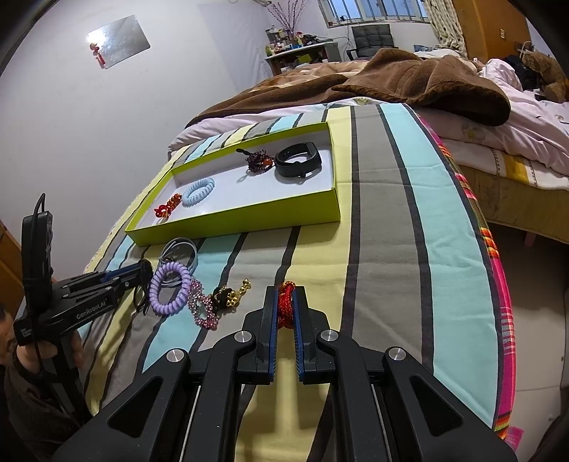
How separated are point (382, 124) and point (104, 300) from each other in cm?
40.2

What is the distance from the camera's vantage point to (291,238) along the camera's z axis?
7.37 inches

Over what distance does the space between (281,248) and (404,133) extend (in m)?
0.228

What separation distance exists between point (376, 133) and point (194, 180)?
29.7cm

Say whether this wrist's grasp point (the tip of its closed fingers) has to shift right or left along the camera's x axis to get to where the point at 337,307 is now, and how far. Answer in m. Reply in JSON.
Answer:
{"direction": "right", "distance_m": 0.034}

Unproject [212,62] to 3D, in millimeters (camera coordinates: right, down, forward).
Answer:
(-613, -1529, 1362)

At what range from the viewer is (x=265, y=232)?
0.203 m

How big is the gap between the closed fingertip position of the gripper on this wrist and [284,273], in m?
0.037

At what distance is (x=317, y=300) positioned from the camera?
0.141 meters

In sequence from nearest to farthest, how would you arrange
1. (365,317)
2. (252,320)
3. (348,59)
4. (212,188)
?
(252,320)
(365,317)
(212,188)
(348,59)

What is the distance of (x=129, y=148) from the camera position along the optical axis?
3.467 feet

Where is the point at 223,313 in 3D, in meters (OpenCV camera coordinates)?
(-0.046, 0.058, 0.157)

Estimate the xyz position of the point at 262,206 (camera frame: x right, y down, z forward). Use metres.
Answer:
(-0.016, -0.026, 0.178)

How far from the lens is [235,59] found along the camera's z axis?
1.547 metres

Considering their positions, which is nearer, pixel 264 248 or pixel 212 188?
pixel 264 248

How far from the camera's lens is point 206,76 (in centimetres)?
137.5

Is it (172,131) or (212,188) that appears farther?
(172,131)

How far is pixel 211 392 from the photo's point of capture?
4.8 centimetres

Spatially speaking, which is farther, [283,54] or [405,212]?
[283,54]

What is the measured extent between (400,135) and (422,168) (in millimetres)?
84

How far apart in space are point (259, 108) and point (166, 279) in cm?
69.1

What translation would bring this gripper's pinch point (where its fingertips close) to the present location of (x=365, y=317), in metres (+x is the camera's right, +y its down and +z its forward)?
(0.049, 0.012, -0.008)

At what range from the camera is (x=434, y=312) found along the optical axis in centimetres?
10.4

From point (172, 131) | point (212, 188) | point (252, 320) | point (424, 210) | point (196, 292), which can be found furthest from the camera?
point (172, 131)

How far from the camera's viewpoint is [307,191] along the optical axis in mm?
218

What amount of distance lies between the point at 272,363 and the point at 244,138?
40.6 cm

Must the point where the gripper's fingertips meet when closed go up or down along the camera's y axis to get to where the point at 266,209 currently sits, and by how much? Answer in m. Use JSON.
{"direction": "up", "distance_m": 0.061}
